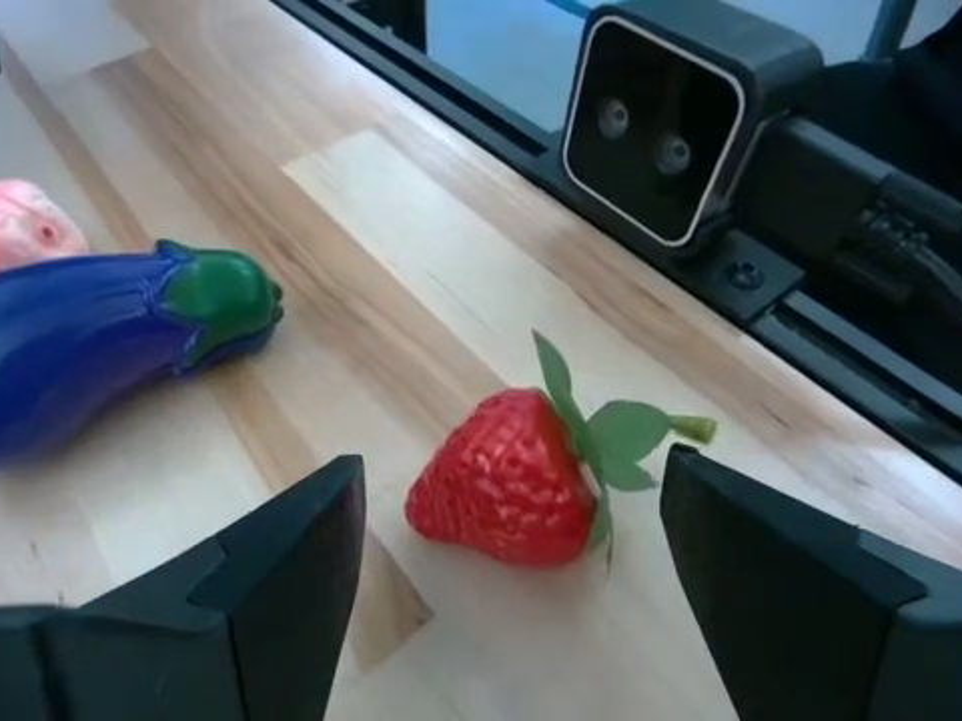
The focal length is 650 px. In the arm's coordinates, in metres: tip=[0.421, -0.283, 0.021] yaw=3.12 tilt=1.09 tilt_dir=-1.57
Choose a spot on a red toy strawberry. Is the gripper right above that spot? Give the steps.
Red toy strawberry: pixel (504, 501)
Where the gripper would land: (508, 498)
Gap right in the image ≈ -0.001 m
Gap up in the image ≈ 0.001 m
Image right, in the arm's axes = (cos(yaw), sin(yaw)) = (cos(3.12), sin(3.12)) = (-1.000, 0.022)
Image up, in the arm's axes = (-sin(yaw), cos(yaw)) = (-0.022, -1.000)
Move = gap right * image right + gap up * image up = -0.001 * (-1.000, 0.022) + 0.001 * (-0.022, -1.000) = (0.001, -0.001) m
Goal = tip + move = (0.421, -0.283) + (0.001, -0.001) = (0.422, -0.284) m
Length of the move = sqrt(0.001^2 + (-0.001)^2) = 0.001 m
Lined up (within 0.02 m)? 0.001 < 0.02, so yes
